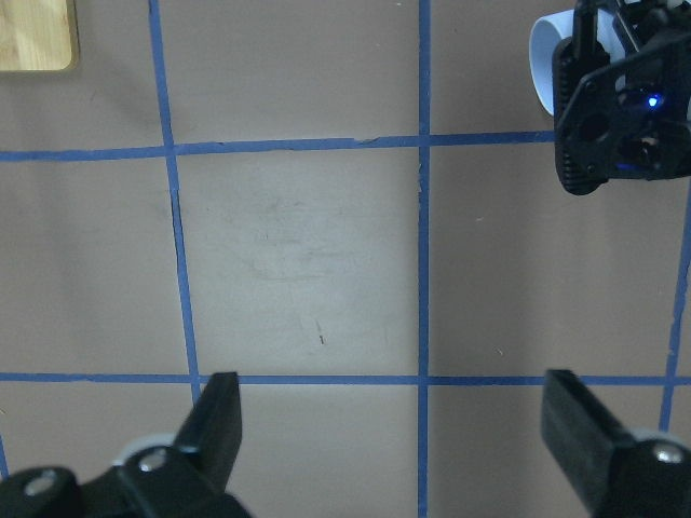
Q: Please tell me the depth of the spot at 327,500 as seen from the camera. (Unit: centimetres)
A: 55.2 centimetres
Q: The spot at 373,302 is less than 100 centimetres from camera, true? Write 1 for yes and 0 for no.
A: 1
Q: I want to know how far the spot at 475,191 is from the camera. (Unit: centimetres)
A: 46.3 centimetres
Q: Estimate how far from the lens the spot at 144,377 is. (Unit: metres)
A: 0.534 metres
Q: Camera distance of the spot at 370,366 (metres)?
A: 0.511 metres
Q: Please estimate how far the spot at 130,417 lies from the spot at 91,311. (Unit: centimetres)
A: 12.4 centimetres
